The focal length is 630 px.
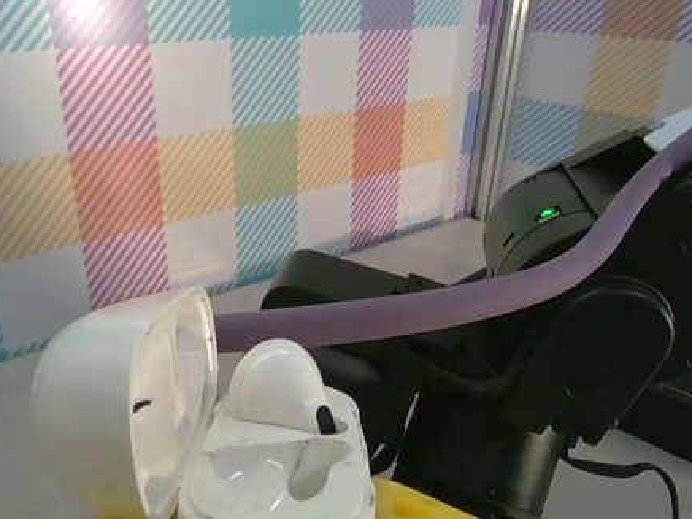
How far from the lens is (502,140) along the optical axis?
36.75 inches

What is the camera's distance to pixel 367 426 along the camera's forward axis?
223 millimetres

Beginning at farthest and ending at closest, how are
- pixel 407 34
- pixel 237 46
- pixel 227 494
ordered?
pixel 407 34 → pixel 237 46 → pixel 227 494

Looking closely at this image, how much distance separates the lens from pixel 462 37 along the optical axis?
85.5 centimetres

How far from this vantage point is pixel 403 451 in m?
0.240

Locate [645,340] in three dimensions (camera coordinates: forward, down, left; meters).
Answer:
(0.180, 0.023, -0.082)

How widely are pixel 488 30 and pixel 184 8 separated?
0.470 m

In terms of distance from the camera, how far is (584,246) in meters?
0.162

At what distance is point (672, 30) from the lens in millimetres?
759

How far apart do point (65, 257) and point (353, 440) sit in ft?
1.836

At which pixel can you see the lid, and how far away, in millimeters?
(126, 408), 55 millimeters

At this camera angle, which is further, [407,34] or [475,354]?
[407,34]

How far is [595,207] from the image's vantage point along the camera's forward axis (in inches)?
7.88

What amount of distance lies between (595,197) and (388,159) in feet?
2.086

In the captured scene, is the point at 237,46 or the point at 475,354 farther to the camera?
the point at 237,46

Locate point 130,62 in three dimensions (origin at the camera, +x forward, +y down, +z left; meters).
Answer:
(0.554, -0.179, 0.195)

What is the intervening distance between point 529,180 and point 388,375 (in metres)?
0.092

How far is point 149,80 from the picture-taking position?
22.49 inches

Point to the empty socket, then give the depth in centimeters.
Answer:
(286, 472), 6.5 centimeters
